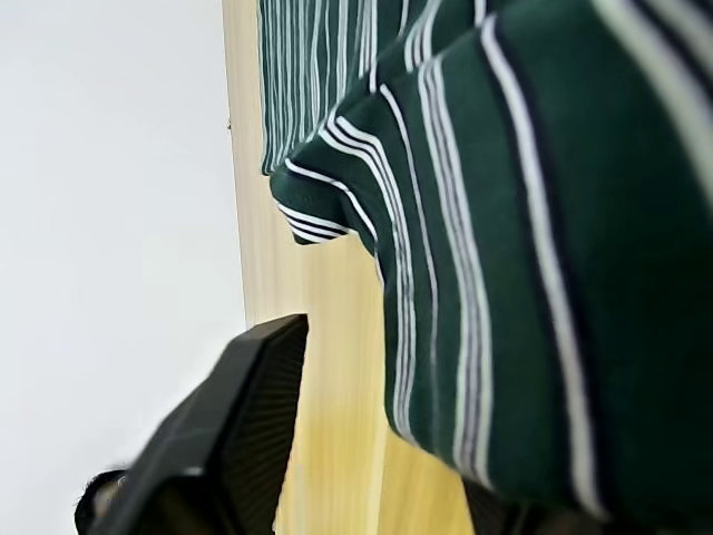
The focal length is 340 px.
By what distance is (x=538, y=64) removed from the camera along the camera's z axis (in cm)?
5.7

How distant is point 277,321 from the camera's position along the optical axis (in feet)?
0.292

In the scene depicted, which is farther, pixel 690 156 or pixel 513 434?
pixel 513 434

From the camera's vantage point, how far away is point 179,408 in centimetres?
6.1

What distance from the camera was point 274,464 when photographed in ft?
0.231

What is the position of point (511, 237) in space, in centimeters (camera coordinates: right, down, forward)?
(2.8, -1.0, 6.4)

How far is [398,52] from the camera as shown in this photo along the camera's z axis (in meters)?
0.088

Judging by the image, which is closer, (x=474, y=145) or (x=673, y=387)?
(x=673, y=387)

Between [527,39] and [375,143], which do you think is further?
[375,143]

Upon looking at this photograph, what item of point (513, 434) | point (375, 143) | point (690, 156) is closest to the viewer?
point (690, 156)

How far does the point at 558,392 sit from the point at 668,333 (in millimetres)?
18

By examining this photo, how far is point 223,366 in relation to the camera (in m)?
0.068

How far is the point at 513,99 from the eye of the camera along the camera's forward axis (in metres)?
0.061

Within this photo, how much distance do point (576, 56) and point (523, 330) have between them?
4.5 centimetres

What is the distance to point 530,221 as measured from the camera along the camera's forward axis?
6.0 cm

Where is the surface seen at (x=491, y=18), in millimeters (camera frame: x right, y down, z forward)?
(24, -51, 63)

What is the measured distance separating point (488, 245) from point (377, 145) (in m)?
0.049

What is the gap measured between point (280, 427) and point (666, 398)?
0.068 m

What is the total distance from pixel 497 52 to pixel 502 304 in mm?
47

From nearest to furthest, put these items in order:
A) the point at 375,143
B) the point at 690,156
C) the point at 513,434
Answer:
the point at 690,156 < the point at 513,434 < the point at 375,143

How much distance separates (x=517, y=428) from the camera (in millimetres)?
64

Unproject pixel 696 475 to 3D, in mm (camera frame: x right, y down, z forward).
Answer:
(48, 26, 47)

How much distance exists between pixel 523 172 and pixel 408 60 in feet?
0.156
